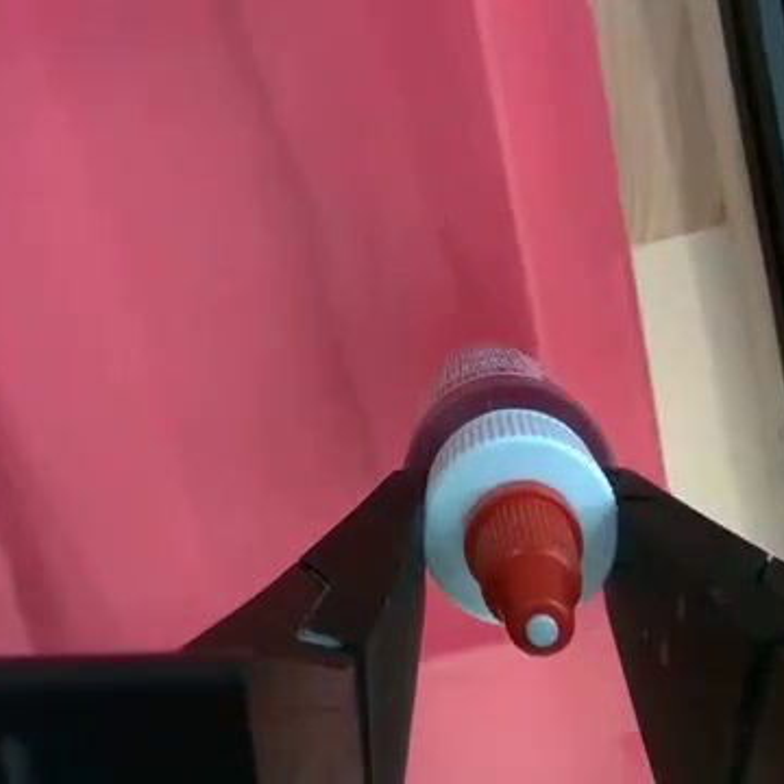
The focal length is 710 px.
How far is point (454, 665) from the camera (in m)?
0.224
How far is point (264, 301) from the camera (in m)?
0.202
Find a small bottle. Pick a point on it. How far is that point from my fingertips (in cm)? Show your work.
Where the fingertips would meet: pixel (526, 512), depth ≈ 10.9 cm
Small bottle: pixel (508, 447), depth ≈ 9.3 cm
Forward = object depth - fingertip depth = 9.3 - 10.9 = -1.6 cm
Right of the fingertips ≈ -0.4 cm
Down from the fingertips ≈ -1.1 cm
Distance = sqrt(forward^2 + right^2 + down^2) = sqrt((-1.6)^2 + (-0.4)^2 + (-1.1)^2) = 2.0 cm
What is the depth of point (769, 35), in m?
0.186
